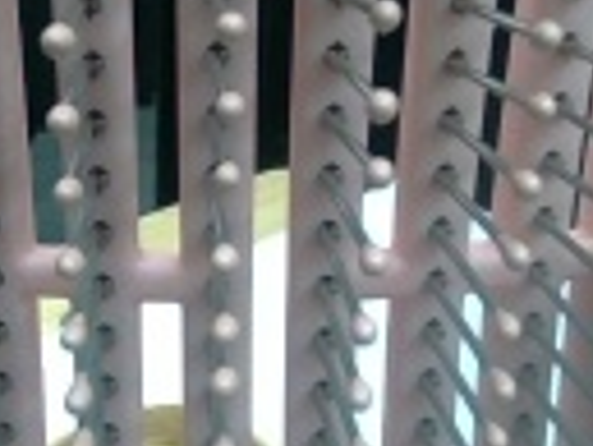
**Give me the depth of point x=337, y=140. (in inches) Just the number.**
3.8

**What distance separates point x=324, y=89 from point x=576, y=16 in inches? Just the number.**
1.0

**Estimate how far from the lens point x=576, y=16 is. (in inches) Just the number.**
3.9

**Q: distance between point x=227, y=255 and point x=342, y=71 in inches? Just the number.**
0.8

